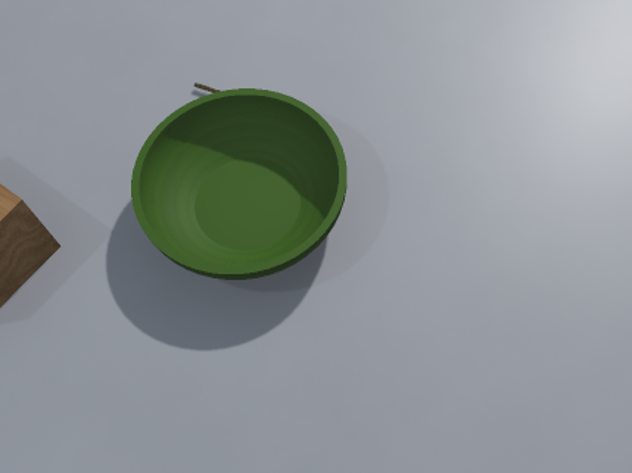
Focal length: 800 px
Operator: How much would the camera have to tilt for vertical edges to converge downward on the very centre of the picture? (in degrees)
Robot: 28
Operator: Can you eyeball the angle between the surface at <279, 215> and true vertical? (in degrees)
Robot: 90
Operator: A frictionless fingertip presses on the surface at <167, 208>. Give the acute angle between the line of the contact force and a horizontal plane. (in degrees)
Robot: 53
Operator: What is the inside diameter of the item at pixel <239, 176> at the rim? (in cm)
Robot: 11.3
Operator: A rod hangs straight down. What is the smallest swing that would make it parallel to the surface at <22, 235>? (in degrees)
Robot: 0
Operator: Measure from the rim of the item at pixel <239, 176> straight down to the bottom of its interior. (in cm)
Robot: 2.9
